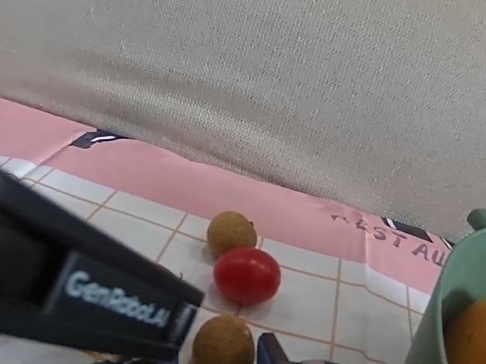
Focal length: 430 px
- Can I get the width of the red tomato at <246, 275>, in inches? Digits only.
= 1.3
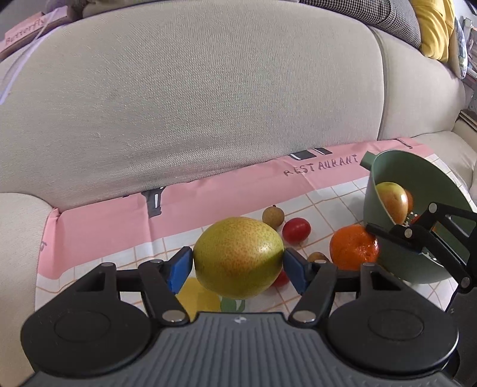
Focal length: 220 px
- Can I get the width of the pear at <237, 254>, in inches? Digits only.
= 2.2
